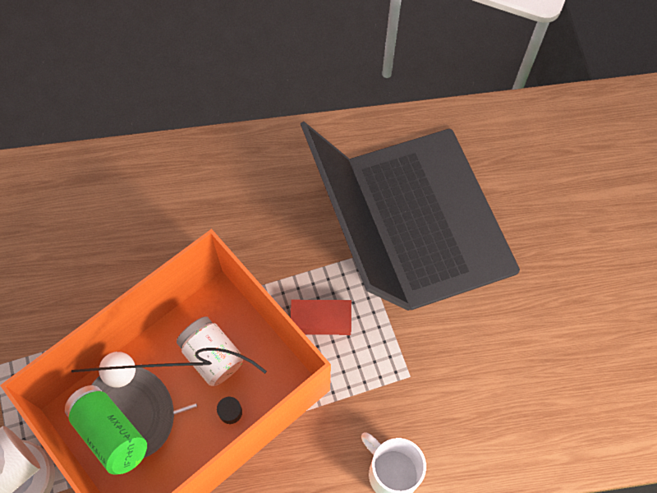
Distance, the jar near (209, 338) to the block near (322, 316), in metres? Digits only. 0.2
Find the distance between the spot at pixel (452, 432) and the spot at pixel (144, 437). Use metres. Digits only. 0.5
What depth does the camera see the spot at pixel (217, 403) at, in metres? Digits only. 1.4
